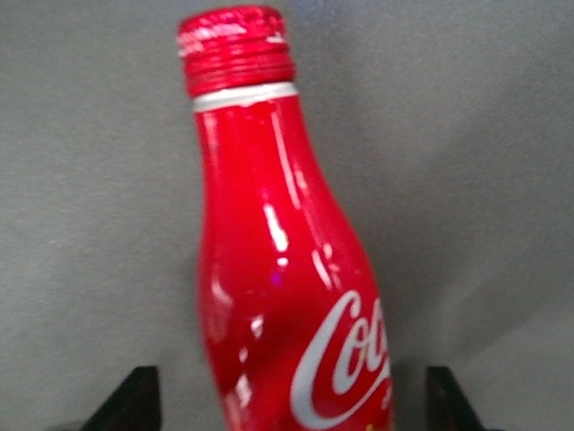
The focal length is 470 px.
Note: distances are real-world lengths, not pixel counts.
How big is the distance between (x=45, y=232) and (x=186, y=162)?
51 millimetres

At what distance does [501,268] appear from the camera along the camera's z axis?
5.98 inches

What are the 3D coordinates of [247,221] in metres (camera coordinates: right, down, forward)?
(-0.010, 0.002, 0.119)

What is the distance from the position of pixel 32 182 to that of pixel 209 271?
0.226ft

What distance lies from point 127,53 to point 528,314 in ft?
0.504

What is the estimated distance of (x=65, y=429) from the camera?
173 millimetres

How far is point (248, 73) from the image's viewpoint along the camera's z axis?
11.5cm

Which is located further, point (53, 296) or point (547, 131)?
point (53, 296)

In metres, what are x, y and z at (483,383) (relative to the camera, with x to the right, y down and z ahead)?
(0.070, 0.060, 0.163)

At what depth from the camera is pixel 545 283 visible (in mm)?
152

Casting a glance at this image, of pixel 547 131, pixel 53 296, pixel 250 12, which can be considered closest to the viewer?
pixel 250 12

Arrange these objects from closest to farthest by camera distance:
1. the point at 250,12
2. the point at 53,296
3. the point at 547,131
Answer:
the point at 250,12, the point at 547,131, the point at 53,296

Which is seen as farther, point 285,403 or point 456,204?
point 456,204

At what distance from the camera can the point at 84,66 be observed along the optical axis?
0.142 metres

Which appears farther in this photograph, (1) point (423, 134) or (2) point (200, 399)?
(2) point (200, 399)

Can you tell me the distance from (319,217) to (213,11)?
57mm

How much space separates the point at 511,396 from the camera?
0.164m

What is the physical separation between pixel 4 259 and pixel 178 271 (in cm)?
5.6

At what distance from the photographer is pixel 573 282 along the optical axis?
0.498 ft

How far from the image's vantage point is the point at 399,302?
157mm

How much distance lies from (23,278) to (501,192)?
15.8 cm

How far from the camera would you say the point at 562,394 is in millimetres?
162

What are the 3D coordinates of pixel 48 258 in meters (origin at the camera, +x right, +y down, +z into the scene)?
(-0.077, 0.014, 0.157)
